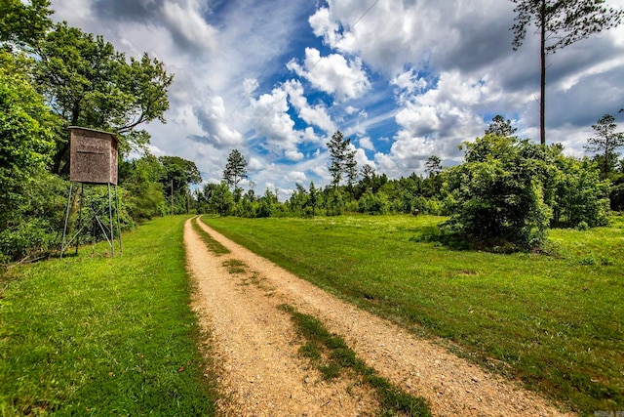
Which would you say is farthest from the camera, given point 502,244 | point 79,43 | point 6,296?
point 79,43

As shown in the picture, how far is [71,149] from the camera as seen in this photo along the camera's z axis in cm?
1238

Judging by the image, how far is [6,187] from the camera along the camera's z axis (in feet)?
28.7

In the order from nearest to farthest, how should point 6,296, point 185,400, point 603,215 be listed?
point 185,400 < point 6,296 < point 603,215

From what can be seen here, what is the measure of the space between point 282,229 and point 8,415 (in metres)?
22.0

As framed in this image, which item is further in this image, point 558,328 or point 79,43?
point 79,43

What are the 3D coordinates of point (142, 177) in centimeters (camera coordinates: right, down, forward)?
(-2362, -436, 3362)

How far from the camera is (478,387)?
12.8 ft

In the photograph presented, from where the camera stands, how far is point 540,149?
46.5 feet

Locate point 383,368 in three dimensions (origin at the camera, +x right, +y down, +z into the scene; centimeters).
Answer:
(130, 289, 436)

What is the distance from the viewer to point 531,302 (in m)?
6.98

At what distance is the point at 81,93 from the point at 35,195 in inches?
372

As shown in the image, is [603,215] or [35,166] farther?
[603,215]

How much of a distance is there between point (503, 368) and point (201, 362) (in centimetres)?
554

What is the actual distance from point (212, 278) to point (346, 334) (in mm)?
6337

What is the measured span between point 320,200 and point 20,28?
41.2m

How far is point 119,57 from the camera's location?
18703 mm

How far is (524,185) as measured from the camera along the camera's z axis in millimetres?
13375

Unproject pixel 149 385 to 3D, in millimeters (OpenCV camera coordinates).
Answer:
(-2667, 2899, 3957)

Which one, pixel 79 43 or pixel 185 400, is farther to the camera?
pixel 79 43

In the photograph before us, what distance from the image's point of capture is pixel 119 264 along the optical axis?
38.2 ft

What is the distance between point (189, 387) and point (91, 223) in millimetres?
19163

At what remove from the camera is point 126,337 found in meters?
5.32
